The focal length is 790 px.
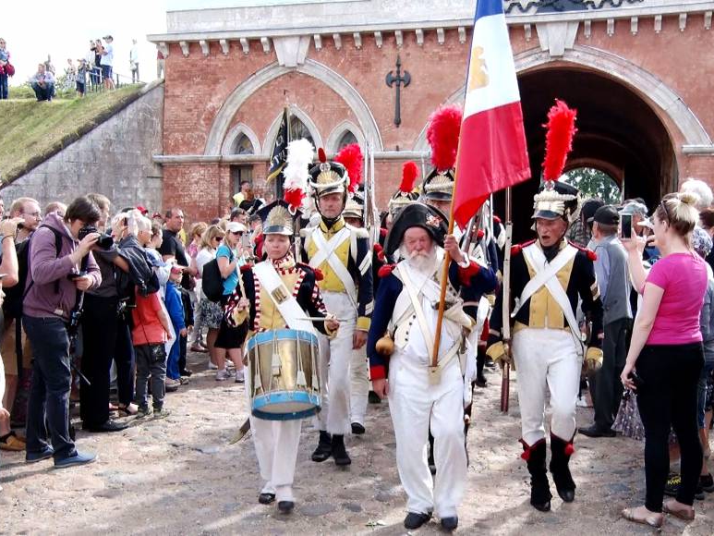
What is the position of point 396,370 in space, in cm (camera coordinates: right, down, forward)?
(26, 67, 521)

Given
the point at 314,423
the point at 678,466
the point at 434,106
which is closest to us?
the point at 678,466

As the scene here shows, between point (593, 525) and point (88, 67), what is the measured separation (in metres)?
22.9

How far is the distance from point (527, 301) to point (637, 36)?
1482 cm

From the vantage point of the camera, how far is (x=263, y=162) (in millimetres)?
20292

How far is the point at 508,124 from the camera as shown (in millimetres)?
5048

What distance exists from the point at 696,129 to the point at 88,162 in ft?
47.2

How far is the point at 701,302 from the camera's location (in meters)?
5.13

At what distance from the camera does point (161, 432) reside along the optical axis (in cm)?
761

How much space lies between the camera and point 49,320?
629 cm

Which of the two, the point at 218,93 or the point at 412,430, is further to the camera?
the point at 218,93

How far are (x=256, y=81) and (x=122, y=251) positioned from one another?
1351 centimetres

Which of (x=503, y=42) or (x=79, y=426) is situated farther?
(x=79, y=426)

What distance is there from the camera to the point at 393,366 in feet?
17.2

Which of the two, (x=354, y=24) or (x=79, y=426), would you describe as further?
(x=354, y=24)

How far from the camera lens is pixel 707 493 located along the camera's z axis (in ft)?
19.4

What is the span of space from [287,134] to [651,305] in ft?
13.1

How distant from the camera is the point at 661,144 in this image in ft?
69.3

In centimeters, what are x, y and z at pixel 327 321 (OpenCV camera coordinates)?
(-21, 39, 572)

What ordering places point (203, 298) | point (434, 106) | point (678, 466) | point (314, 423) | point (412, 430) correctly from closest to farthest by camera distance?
point (412, 430) < point (678, 466) < point (314, 423) < point (203, 298) < point (434, 106)

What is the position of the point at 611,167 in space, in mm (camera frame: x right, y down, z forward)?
(11401, -4499, 35446)

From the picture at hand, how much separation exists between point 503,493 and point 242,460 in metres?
2.27

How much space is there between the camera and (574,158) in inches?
1363
